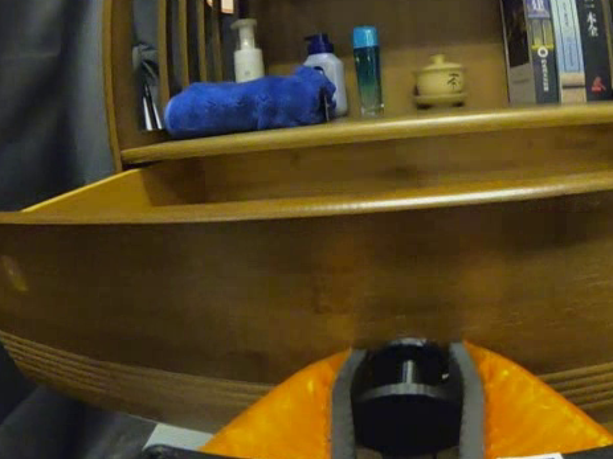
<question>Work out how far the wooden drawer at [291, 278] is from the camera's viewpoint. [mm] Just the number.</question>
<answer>166</answer>
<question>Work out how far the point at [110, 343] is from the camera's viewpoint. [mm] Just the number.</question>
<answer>204</answer>
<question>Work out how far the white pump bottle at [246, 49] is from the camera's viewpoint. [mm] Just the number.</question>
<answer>638</answer>
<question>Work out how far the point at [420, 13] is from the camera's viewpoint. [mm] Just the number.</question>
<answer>624</answer>
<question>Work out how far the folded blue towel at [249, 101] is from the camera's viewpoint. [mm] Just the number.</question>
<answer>443</answer>
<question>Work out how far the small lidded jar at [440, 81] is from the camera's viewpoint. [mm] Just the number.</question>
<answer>579</answer>
